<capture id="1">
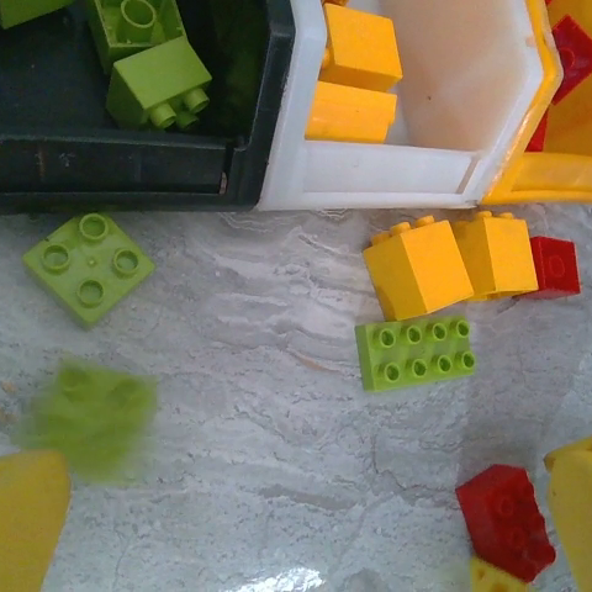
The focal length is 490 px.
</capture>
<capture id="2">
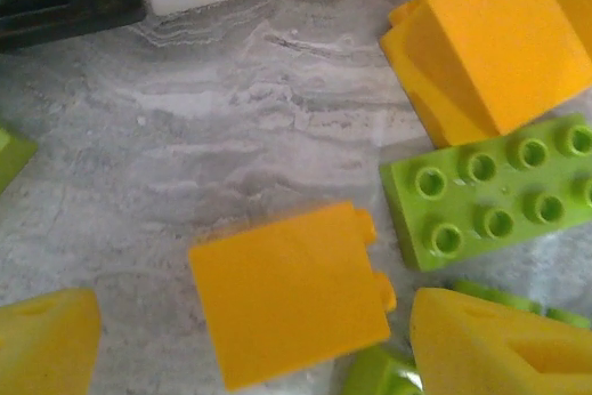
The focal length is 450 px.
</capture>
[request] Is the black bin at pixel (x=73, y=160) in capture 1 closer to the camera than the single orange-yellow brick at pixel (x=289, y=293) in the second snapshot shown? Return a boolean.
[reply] false
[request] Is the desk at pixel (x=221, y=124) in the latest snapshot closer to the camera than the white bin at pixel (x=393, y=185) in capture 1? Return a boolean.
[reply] true
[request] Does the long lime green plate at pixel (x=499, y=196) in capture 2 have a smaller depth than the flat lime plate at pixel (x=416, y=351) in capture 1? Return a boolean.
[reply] true
